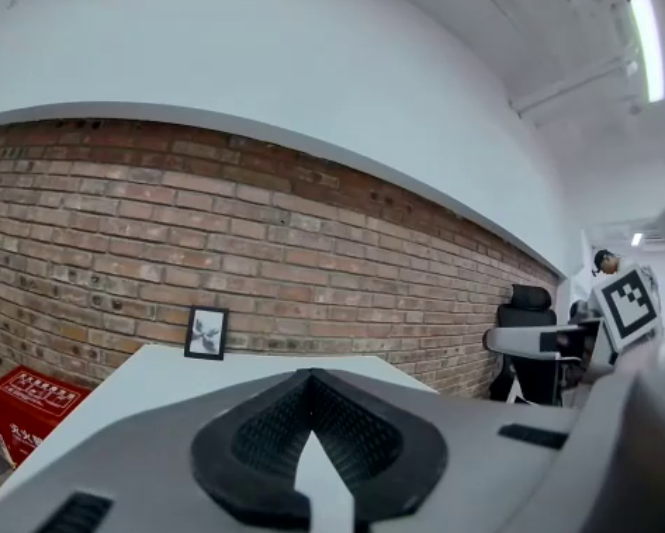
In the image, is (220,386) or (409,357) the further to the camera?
(409,357)

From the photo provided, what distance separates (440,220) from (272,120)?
0.862m

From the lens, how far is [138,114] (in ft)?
1.265

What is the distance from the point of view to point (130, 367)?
0.328 meters

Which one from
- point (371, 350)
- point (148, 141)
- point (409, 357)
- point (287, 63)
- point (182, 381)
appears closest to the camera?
point (182, 381)

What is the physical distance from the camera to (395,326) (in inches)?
33.52

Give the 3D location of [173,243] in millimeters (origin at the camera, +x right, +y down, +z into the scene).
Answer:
(-462, -64, 515)

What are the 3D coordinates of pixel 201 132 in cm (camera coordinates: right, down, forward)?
(-41.7, -44.1, 53.9)

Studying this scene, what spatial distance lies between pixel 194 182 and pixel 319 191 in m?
0.416

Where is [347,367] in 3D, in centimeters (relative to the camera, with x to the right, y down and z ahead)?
(5.5, 32.7, 65.3)

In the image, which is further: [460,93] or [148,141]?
[460,93]

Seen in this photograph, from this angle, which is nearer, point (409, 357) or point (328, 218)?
point (328, 218)

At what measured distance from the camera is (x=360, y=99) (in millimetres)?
633

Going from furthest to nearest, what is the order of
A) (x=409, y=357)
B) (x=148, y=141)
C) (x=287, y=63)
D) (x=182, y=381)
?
1. (x=409, y=357)
2. (x=287, y=63)
3. (x=148, y=141)
4. (x=182, y=381)

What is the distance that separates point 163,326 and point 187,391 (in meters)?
0.266

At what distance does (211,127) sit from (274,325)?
0.657 m

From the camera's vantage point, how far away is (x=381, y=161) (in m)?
0.659

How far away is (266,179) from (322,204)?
21.0 centimetres

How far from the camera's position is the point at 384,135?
669 millimetres

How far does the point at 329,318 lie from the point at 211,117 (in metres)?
0.735

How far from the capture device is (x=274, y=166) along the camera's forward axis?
646mm

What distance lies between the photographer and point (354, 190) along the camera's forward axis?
0.775 meters

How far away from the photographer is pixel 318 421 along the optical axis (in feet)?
0.310
